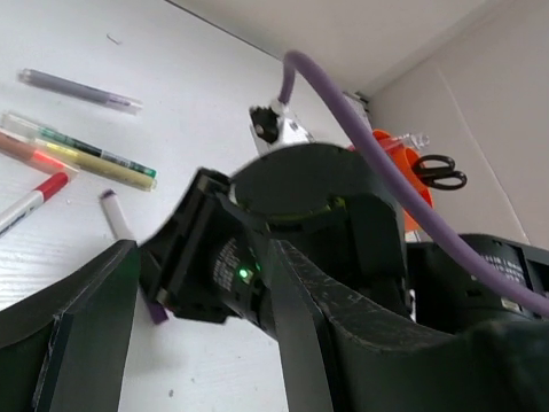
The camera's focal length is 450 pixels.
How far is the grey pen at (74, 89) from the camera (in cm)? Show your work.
True size ≈ 12.2 cm
Edge pixels: (19, 74), (142, 109)
Size in pixels = √((142 - 19)² + (109 - 74)²) = 128 px
Depth = focal length · true size / size in pixels = 450 · 12.2 / 128 = 42.9 cm
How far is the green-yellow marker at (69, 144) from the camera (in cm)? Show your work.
True size ≈ 13.9 cm
Edge pixels: (3, 118), (154, 179)
Size in pixels = √((154 - 3)² + (179 - 118)²) = 163 px
Depth = focal length · true size / size in pixels = 450 · 13.9 / 163 = 38.4 cm
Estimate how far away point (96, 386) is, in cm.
10.1
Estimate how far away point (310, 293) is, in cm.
9.5
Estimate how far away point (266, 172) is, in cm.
19.6
